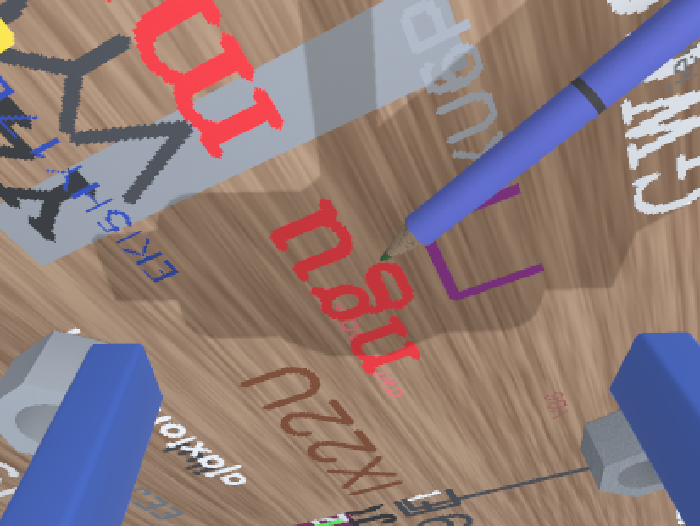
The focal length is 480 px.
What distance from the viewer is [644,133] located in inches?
4.55

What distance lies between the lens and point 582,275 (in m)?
0.14

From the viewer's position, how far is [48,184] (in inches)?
4.56

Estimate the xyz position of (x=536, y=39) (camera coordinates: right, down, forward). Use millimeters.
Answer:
(39, -48, 100)

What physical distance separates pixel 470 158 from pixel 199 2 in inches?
2.77

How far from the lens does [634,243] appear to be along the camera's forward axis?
13.7cm

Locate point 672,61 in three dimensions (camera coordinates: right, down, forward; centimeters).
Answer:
(7.0, -4.4, 10.5)

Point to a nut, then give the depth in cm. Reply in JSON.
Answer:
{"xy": [34, 386], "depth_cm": 13.4}

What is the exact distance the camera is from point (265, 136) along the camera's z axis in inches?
4.36

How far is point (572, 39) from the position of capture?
0.330 feet

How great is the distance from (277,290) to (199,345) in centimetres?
3.6

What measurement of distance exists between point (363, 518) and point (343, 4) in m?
0.23

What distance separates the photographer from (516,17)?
9.7 cm

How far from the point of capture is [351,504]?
232 millimetres

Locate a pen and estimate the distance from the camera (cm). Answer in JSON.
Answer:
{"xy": [655, 43], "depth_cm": 9.4}
